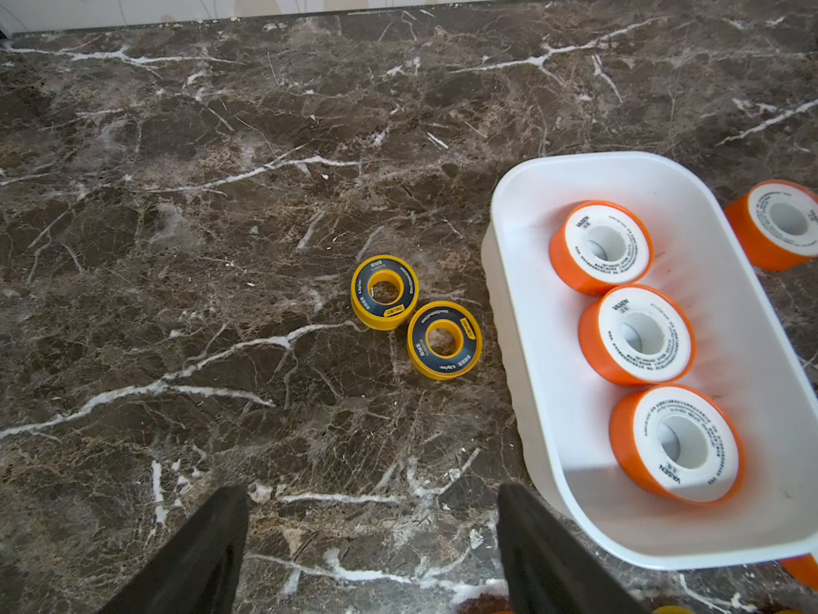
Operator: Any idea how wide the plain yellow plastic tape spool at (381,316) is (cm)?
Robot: 5.4 centimeters
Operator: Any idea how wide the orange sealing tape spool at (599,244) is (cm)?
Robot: 7.9 centimeters
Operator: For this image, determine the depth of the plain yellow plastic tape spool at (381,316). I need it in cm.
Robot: 26.7 centimeters
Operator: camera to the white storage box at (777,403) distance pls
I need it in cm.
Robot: 21.2 centimeters
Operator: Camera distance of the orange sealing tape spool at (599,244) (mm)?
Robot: 285 millimeters
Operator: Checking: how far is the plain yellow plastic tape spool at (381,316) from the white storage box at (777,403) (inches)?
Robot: 10.0 inches
